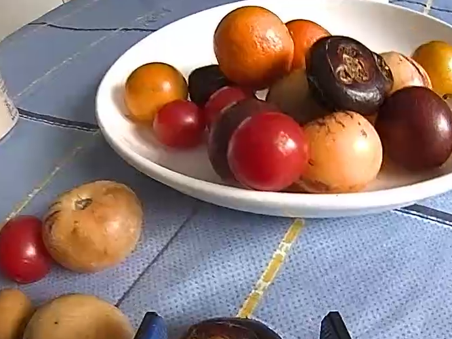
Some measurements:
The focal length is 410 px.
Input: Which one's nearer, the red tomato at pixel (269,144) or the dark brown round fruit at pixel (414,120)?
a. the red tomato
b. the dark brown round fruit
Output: a
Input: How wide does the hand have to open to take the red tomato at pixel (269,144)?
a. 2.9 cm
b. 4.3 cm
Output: a
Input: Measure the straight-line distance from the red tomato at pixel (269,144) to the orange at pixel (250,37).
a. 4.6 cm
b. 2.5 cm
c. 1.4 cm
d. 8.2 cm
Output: d
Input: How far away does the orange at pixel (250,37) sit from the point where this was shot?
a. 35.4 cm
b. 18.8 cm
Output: b
